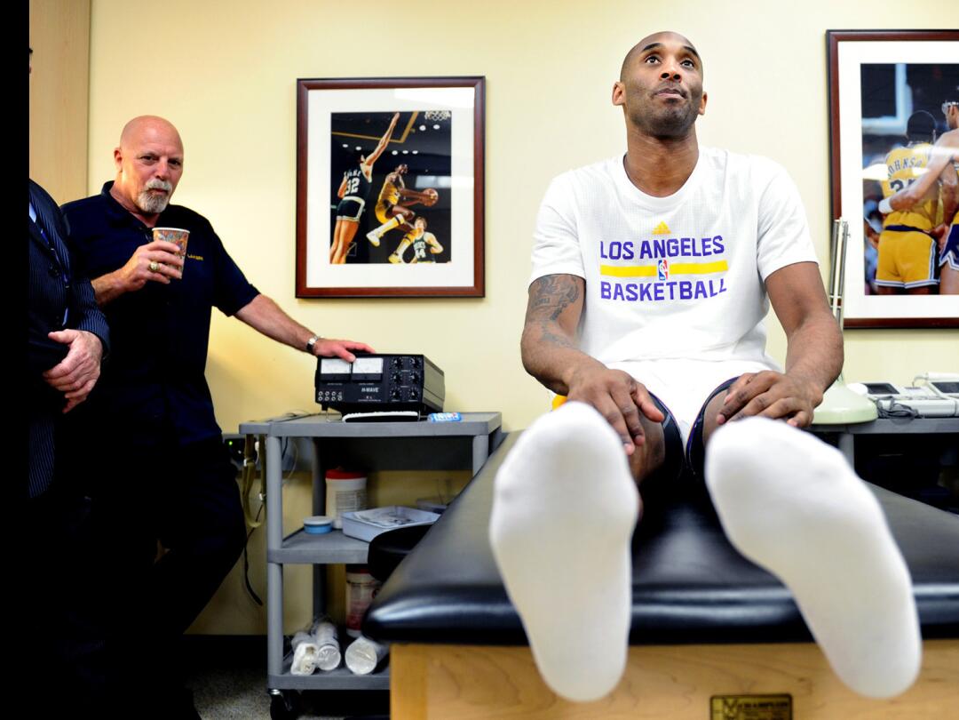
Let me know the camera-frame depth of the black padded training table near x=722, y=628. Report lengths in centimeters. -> Approximately 105 cm.
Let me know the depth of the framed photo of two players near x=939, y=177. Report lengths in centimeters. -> Approximately 289 cm.
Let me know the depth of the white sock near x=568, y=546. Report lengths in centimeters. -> Approximately 91 cm.
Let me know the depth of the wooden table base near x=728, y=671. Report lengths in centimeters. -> Approximately 109 cm.
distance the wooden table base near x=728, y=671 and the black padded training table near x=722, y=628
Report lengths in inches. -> Straight line: 3 in.
